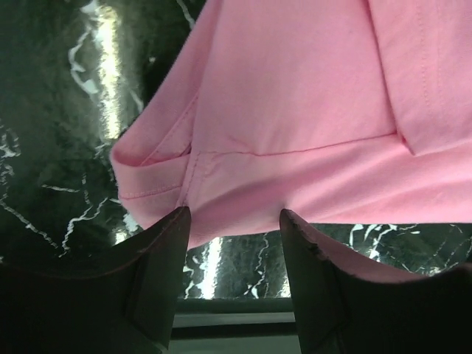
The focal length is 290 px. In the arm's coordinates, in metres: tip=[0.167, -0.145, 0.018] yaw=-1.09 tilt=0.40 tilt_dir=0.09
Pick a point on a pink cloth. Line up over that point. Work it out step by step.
Pink cloth: pixel (325, 110)
Spot straight below the gripper: (233, 216)
Error right in the image ≈ 0.043 m
Error up in the image ≈ 0.053 m
Image right, in the arm's axes = (cos(yaw), sin(yaw)) = (cos(-1.09), sin(-1.09)) = (0.462, -0.887)
Image up, in the arm's axes = (-sin(yaw), cos(yaw)) = (0.887, 0.462)
Move = error right × image right + error up × image up = 0.043 × (0.462, -0.887) + 0.053 × (0.887, 0.462) = (0.067, -0.014) m
Goal = tip + move = (0.167, -0.145) + (0.067, -0.014) = (0.234, -0.159) m
Length of the move = √(0.067² + (-0.014)²) = 0.068 m
Lined up already (within 0.02 m)? 0.068 ≥ 0.02, so no
